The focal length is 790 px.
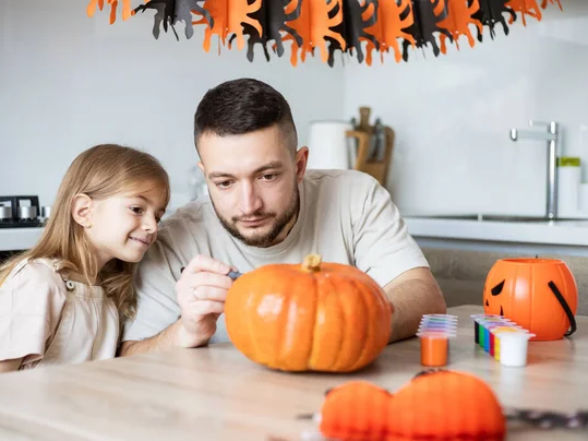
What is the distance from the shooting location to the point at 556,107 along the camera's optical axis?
3288 mm

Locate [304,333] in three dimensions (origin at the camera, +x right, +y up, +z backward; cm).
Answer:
(1, -15, -108)

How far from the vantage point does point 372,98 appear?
3.92 m

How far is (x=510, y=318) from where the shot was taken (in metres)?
1.42

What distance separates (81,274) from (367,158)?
2.13 m

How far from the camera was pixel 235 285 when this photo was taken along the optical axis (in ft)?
3.85

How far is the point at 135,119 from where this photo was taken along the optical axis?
3108mm

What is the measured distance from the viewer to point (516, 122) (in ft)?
11.2

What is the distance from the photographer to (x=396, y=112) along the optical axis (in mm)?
3824

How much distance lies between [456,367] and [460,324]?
0.38 metres

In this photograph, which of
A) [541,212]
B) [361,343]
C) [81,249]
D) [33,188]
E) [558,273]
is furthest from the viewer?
[541,212]

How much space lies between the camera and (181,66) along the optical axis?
3.28m

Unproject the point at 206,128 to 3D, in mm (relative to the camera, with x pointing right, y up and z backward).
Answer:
(-176, 186, -1585)

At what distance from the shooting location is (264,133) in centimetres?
157

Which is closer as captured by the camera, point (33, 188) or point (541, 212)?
point (33, 188)

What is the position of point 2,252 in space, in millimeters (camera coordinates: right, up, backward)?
(-800, -88, -2163)

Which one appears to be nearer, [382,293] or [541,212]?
[382,293]

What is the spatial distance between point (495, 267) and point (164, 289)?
0.68 meters

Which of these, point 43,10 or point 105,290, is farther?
point 43,10

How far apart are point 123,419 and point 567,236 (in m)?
2.06

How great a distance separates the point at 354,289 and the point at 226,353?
290 millimetres

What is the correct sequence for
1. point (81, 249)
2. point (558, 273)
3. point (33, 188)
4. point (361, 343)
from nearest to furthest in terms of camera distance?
point (361, 343) < point (558, 273) < point (81, 249) < point (33, 188)

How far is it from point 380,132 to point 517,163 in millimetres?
639
